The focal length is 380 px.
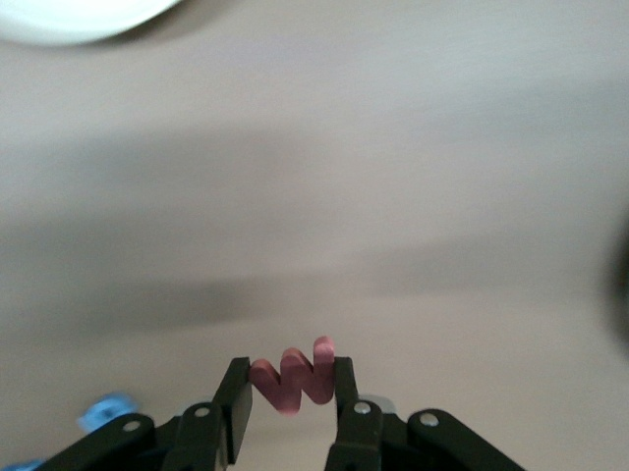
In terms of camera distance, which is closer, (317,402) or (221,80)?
(317,402)

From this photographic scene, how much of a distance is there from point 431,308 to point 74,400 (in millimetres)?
273

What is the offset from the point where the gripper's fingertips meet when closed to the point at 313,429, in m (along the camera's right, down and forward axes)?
(0.008, 0.092, 0.135)

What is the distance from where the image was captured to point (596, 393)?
11.79 inches

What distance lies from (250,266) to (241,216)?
0.035 metres

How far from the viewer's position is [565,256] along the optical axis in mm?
262

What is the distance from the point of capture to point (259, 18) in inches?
8.29

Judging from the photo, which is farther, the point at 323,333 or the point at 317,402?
the point at 323,333

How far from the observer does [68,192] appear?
235 mm

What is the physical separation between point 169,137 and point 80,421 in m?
0.228

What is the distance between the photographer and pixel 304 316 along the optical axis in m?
0.268

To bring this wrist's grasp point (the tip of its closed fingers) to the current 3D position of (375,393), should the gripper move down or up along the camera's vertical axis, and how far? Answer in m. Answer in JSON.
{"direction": "down", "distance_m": 0.061}

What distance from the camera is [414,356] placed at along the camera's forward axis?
0.925ft

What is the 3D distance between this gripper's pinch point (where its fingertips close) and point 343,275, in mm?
106

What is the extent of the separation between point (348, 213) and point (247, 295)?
8.9cm

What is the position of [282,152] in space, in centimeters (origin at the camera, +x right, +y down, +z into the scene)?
(-2.1, -5.2, 23.3)

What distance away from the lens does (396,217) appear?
0.249 m

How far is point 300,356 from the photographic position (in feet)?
0.497

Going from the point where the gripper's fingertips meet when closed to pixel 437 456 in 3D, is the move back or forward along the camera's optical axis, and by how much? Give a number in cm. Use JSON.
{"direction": "back", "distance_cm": 6.7}

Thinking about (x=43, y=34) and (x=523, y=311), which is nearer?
(x=43, y=34)

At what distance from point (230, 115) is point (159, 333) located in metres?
0.158

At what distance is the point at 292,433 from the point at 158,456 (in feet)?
0.719

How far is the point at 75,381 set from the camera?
0.276 m

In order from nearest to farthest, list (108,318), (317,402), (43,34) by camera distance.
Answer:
(317,402), (43,34), (108,318)

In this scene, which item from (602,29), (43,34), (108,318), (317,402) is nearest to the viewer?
(317,402)

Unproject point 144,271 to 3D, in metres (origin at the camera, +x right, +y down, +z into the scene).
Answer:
(-0.115, 0.023, 0.253)

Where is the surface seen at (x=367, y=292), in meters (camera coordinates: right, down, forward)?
(0.035, 0.039, 0.264)
